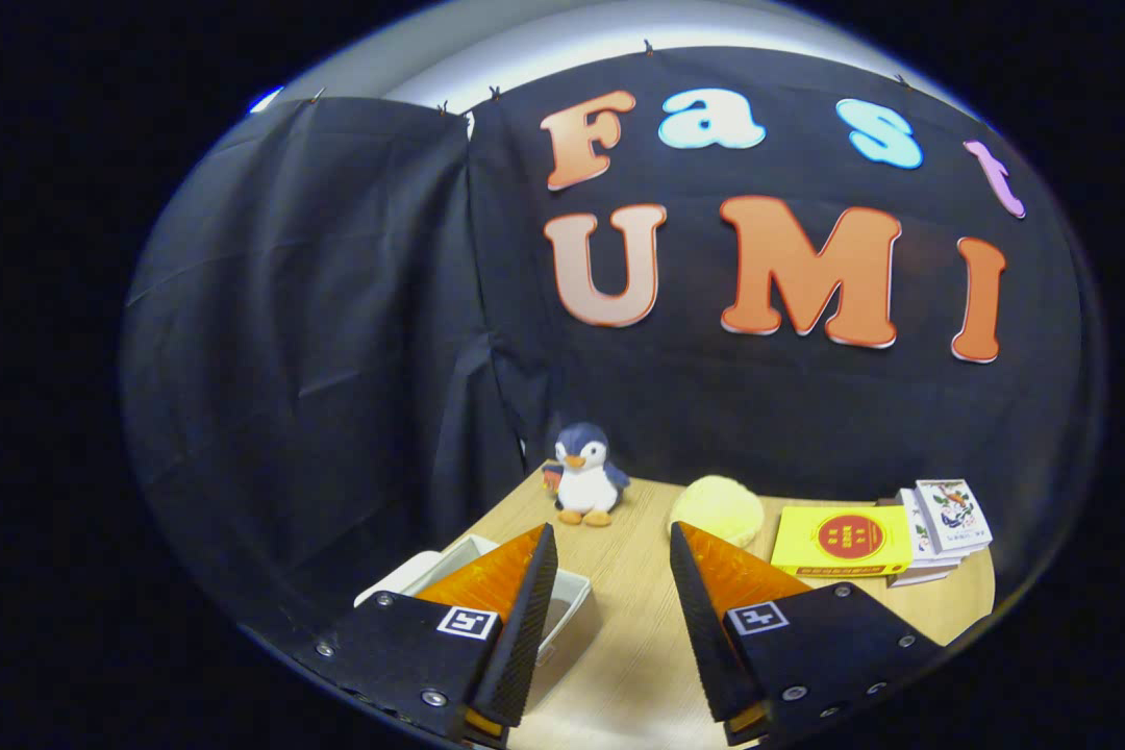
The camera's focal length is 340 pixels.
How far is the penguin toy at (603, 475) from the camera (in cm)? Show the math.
Physical span ≈ 13.4 cm
Edge pixels: (561, 473), (628, 477)
Apparent span = √((628 - 561)² + (477 - 473)²) = 67 px
Distance = focal length · physical span / apparent span = 340 · 13.4 / 67 = 68.0 cm
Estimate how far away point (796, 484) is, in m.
0.693
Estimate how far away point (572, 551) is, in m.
0.569
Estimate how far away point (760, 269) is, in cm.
58.5
